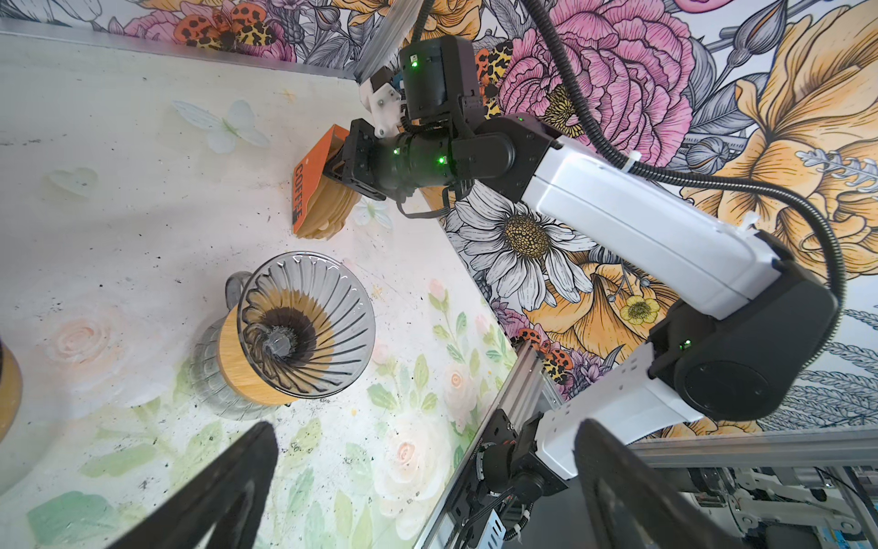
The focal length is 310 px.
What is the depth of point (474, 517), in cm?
44.3
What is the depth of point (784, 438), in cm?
53.0
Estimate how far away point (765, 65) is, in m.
0.42
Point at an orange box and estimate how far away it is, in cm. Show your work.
Location: (309, 168)
Edge pixels: (292, 207), (335, 125)
Size in the image = sqrt((335 - 292)**2 + (207 - 125)**2) = 93 px
Real size ~ 13.0 cm
Depth = focal length * real size / size in the image = 310 * 13.0 / 93 = 43.3 cm
